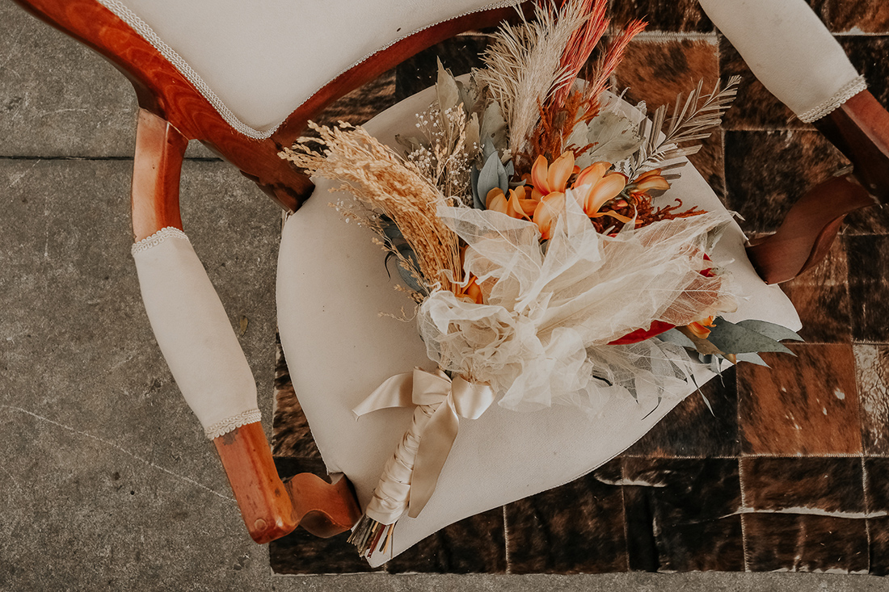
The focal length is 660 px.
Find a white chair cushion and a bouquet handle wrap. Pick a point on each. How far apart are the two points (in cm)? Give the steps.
White chair cushion: at (388, 348), depth ~ 73.8 cm
Bouquet handle wrap: at (417, 442), depth ~ 69.2 cm
Gap in the image plane ~ 10.1 cm
Depth gap = 73.8 - 69.2 = 4.6 cm
Total distance = sqrt(gap in the image plane**2 + depth gap**2) = sqrt(10.1**2 + 4.6**2) = 11.1 cm
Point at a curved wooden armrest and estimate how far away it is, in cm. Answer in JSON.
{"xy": [242, 440], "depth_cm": 61.2}
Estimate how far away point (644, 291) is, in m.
0.563
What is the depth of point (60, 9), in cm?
53.4
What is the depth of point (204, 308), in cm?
64.1
